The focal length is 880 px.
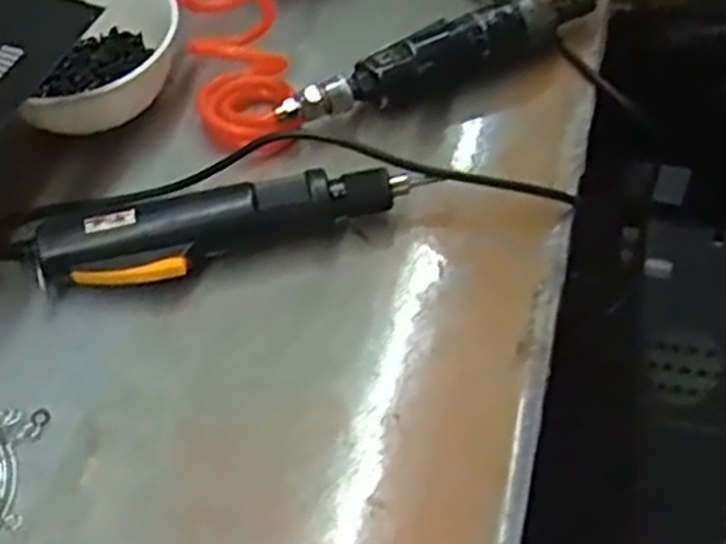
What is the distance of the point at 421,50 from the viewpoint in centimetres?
60.2

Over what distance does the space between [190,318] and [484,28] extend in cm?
28.4

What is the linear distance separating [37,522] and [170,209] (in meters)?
0.19

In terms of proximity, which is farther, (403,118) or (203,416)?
(403,118)

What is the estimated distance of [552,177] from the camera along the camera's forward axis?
577 millimetres

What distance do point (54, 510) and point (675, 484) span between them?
99.7 centimetres

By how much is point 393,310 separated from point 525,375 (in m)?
0.09

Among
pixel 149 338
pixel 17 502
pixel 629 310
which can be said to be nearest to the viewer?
pixel 17 502

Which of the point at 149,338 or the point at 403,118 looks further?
the point at 403,118

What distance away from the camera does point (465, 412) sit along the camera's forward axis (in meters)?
0.47

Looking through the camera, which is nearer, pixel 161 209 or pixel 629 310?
pixel 161 209

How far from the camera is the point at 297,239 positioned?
548 mm

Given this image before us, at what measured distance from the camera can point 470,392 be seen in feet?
1.55

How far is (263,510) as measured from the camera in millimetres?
451

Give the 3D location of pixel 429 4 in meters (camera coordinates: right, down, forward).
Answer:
(0.055, -0.223, 0.738)

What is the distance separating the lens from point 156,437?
0.48 m

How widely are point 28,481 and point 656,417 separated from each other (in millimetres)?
976

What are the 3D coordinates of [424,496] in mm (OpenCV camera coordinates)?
(31, 113, 446)

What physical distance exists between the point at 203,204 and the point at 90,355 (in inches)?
4.27

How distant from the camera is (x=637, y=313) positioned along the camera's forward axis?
44.95 inches

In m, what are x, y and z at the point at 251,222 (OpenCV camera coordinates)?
(-0.065, -0.029, 0.514)

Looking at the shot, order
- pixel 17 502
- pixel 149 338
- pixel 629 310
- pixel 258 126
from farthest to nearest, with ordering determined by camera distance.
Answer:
1. pixel 629 310
2. pixel 258 126
3. pixel 149 338
4. pixel 17 502

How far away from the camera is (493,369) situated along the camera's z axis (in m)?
0.48
